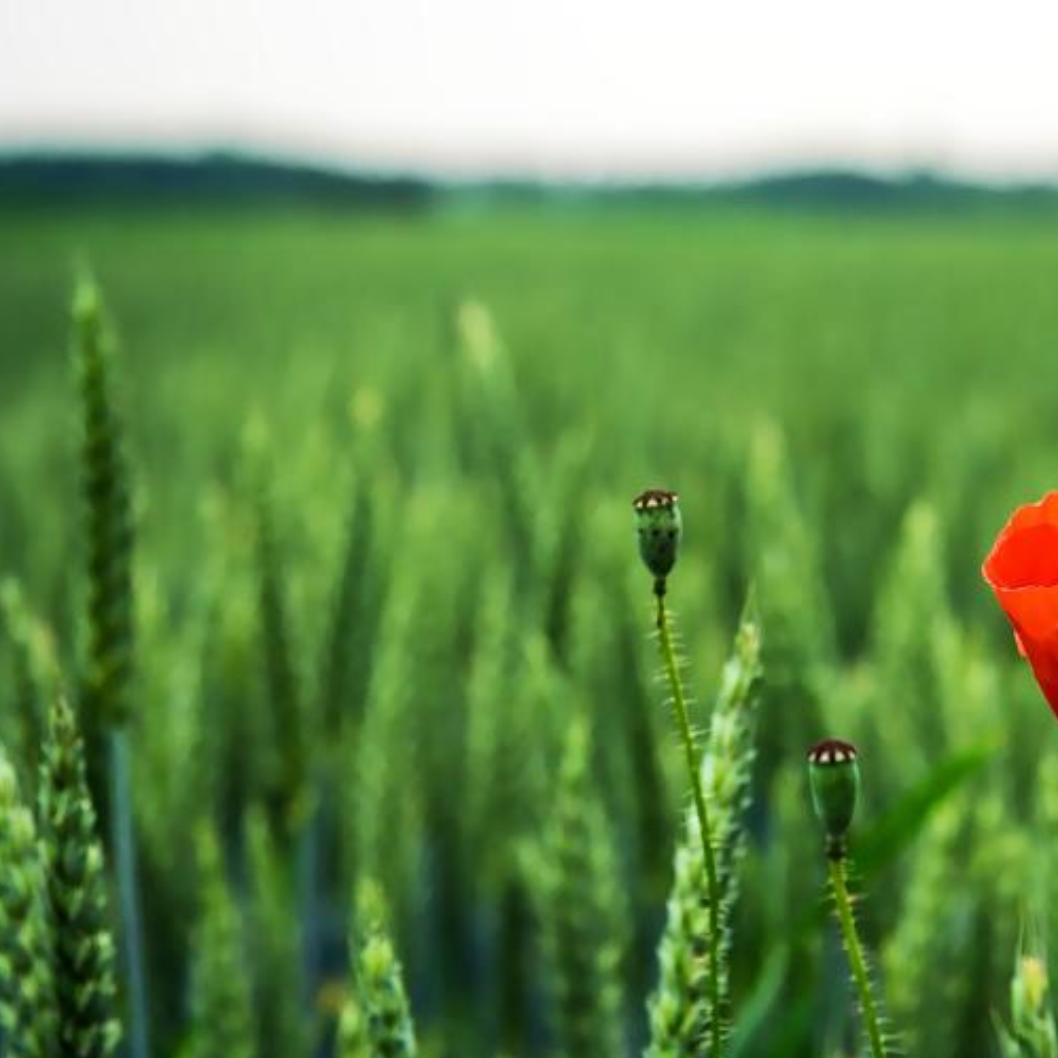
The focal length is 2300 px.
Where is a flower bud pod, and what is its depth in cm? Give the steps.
Pixel: (834, 789)
Edge pixels: (832, 738), (836, 855)
Span in the image = √((836 − 832)² + (855 − 738)²) = 117 px
Physical span ≈ 1.7 cm
Distance = focal length × physical span / span in the image = 2300 × 1.7 / 117 = 33.4 cm
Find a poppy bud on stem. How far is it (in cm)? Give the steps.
Pixel: (658, 533)
Edge pixels: (656, 488), (662, 594)
Span in the image = √((662 − 656)² + (594 − 488)²) = 106 px
Physical span ≈ 1.6 cm
Distance = focal length × physical span / span in the image = 2300 × 1.6 / 106 = 34.7 cm
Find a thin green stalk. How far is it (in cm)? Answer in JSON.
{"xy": [132, 957], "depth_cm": 50.4}
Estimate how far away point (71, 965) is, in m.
0.394
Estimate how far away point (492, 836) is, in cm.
72.6
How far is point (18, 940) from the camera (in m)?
0.399
